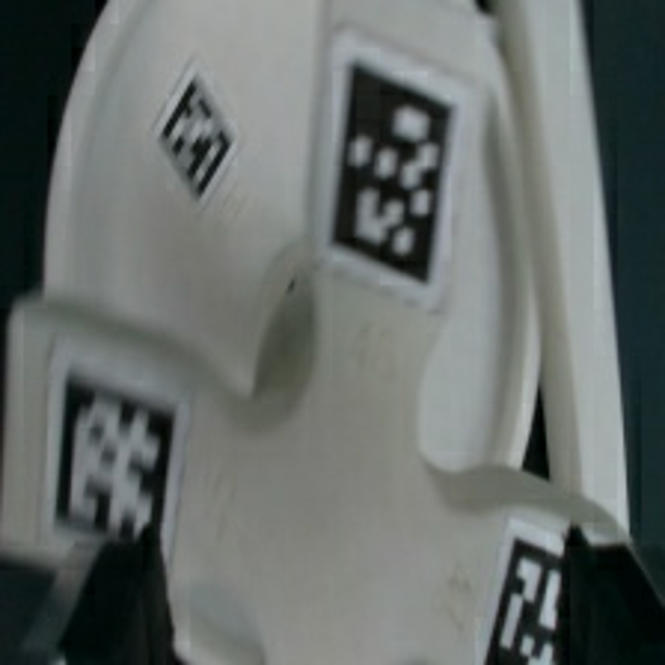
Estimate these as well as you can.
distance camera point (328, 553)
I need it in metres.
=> I'd estimate 0.106 m.
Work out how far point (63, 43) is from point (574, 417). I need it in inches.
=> Looks like 8.9 in.
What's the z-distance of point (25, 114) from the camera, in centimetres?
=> 18.5 cm from the camera.
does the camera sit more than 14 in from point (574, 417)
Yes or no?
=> No
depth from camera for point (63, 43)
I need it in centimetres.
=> About 18.3 cm.
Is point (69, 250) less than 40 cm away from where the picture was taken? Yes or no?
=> Yes
